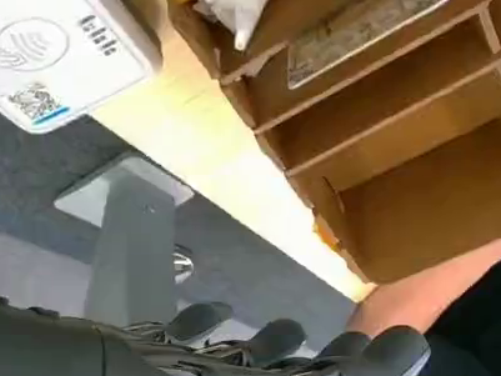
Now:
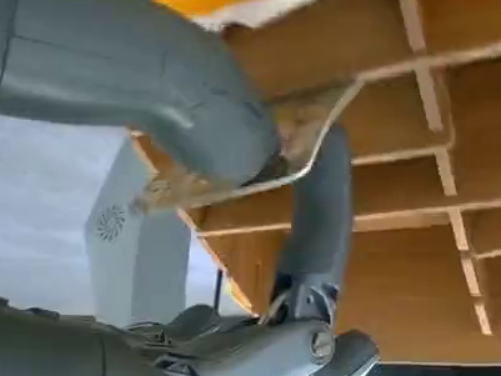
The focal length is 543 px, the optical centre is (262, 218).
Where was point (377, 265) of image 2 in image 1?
[433, 183]
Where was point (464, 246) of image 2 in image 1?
out of view
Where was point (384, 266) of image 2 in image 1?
[439, 182]
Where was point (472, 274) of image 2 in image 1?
out of view
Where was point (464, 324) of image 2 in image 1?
out of view
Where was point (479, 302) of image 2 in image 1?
out of view
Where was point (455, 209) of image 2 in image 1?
out of view
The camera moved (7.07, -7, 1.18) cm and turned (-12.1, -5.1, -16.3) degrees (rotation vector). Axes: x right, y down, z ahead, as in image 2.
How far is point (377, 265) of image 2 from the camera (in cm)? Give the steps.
Match in image 1: (433, 183)
Lens distortion: small
Corrected for the turn = (433, 183) rotated by (12.1, 5.1, 16.3) degrees = (513, 123)
Shift in y = 123 - 265 = -142 px
Pixels from centre = 123 - 218 = -95 px
Depth = (focal length · move down - pixels from centre · move ahead) / shift = (543 · (-7) - (-95) · 1.18) / (-142) = (-3801 - (-112.1)) / (-142) = -3688.9 / (-142) = 26.0 cm
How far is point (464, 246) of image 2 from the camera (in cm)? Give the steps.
Match in image 1: out of view, so can't triangulate
Estimated depth ≈ 18.9 cm
